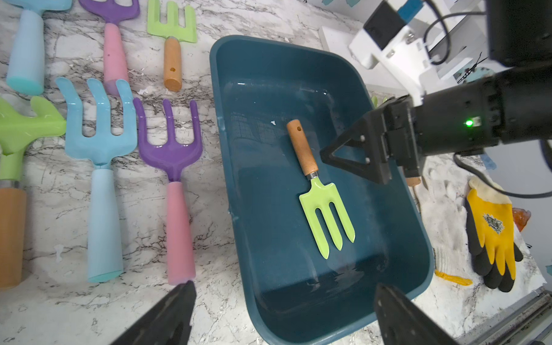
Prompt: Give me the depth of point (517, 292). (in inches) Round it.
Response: 15 inches

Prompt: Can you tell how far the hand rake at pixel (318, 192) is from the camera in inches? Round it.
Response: 12 inches

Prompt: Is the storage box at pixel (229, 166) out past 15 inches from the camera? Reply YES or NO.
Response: NO

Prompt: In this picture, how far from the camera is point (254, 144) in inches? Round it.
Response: 12 inches

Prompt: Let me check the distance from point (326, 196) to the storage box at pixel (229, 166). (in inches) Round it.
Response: 7 inches

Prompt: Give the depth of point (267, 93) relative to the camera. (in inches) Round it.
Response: 14 inches

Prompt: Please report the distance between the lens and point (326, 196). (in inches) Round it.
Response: 12 inches

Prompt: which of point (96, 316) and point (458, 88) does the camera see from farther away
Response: Point (96, 316)

